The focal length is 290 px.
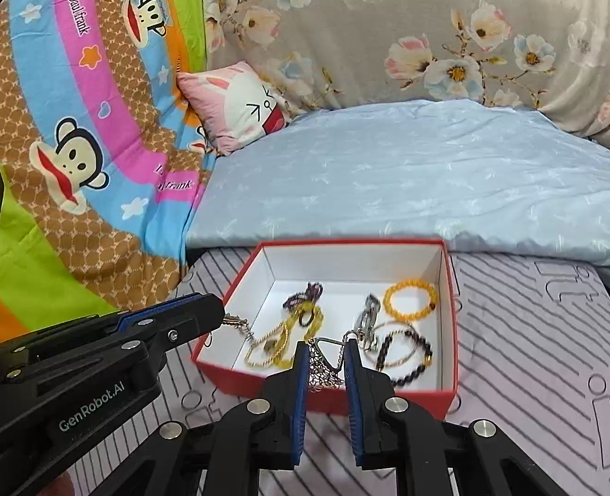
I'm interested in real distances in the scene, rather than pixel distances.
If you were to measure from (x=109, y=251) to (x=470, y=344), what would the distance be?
1.860 feet

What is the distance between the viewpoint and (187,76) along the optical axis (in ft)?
2.578

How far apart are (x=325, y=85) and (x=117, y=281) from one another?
972mm

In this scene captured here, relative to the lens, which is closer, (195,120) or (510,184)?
(510,184)

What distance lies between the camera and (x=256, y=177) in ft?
2.127

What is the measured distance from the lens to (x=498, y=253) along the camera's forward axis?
339 millimetres

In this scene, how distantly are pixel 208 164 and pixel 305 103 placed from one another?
52.4 centimetres

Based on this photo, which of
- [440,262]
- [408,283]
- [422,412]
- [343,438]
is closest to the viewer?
[422,412]

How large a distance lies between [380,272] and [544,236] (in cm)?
25.4

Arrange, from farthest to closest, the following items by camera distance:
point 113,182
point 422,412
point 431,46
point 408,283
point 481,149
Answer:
point 431,46, point 481,149, point 113,182, point 408,283, point 422,412

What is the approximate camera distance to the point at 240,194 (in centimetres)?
59.0

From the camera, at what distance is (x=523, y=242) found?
31.1 cm

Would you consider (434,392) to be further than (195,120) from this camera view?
No

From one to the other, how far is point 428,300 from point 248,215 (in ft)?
1.097

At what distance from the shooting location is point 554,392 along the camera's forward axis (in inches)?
6.66

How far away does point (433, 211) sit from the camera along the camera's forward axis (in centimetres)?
39.3

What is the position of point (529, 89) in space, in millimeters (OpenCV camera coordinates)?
(797, -624, 695)

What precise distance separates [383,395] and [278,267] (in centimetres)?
31.7

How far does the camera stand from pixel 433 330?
27.5 centimetres

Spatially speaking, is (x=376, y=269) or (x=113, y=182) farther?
(x=113, y=182)

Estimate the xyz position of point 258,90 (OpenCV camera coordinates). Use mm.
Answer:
(-181, -585, 947)

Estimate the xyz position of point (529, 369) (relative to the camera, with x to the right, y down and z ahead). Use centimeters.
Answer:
(22.0, 11.4, 19.9)

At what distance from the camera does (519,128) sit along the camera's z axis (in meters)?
0.680
